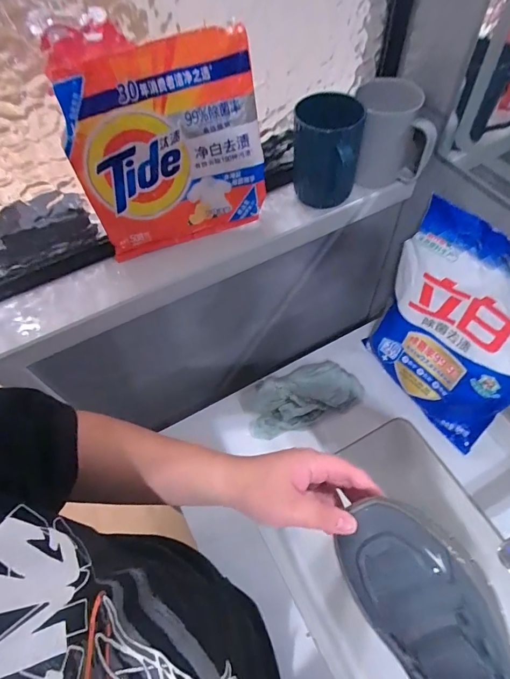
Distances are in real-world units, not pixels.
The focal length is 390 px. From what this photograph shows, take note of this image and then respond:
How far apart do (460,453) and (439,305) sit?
24.4 centimetres

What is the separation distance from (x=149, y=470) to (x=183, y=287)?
0.215 metres

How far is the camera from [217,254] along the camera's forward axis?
0.484m

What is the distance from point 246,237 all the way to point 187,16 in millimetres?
223

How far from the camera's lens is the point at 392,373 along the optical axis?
2.228ft

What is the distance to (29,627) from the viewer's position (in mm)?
209

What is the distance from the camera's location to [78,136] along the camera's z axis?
0.365 metres

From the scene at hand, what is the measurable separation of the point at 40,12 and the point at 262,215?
11.54 inches

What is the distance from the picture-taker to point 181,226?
48.2 centimetres

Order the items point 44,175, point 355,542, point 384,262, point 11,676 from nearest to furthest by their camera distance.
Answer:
1. point 11,676
2. point 355,542
3. point 44,175
4. point 384,262

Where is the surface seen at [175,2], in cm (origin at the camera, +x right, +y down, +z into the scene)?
(-6.6, -27.9, 32.6)

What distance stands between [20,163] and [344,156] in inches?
12.76

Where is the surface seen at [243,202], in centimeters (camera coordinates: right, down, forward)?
(-1.4, -16.6, 47.6)

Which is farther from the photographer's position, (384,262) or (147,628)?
(384,262)

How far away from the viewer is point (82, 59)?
0.328 meters

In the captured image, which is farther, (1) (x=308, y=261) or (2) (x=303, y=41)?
(1) (x=308, y=261)

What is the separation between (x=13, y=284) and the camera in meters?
0.463

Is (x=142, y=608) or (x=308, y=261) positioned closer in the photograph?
(x=142, y=608)

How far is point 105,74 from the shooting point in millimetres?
339

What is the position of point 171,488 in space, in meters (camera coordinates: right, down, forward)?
(-0.079, 0.142, 0.376)

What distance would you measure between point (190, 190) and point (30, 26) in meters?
0.193

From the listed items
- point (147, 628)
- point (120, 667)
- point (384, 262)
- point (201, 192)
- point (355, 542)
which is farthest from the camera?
point (384, 262)

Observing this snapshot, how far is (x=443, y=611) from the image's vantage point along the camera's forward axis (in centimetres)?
28.9
